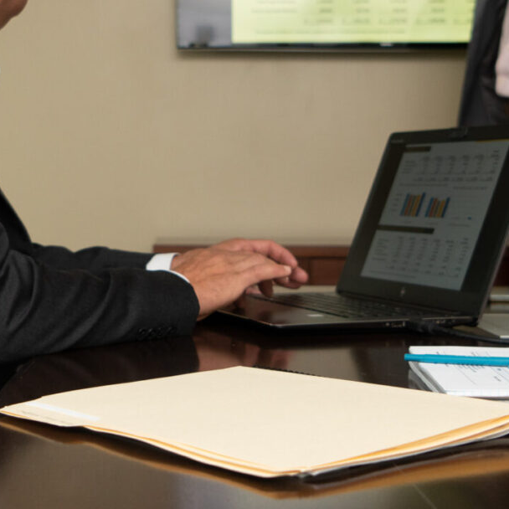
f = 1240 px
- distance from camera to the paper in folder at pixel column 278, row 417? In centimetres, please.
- 89.7 centimetres or so.
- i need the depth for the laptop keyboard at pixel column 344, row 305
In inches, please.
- 56.1 inches or so.
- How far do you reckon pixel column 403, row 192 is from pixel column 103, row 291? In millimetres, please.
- About 488 millimetres apart.
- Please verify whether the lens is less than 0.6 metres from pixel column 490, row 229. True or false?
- false
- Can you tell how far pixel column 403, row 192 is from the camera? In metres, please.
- Depth: 1.534 metres.
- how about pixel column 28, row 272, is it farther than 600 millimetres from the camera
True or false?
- true
